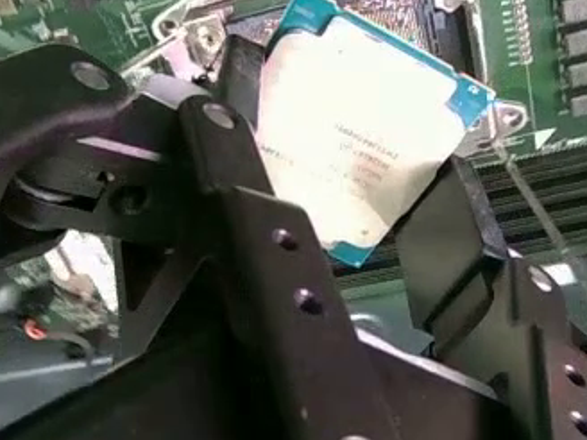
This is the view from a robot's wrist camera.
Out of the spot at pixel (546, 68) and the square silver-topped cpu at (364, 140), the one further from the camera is the spot at pixel (546, 68).
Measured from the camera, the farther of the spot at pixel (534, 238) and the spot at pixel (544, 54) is the spot at pixel (534, 238).
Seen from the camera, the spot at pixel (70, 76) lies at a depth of 10.3 centimeters.
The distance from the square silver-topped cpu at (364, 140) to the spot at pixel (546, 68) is 9.2 centimeters.
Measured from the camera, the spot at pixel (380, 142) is 15.0 centimeters away.
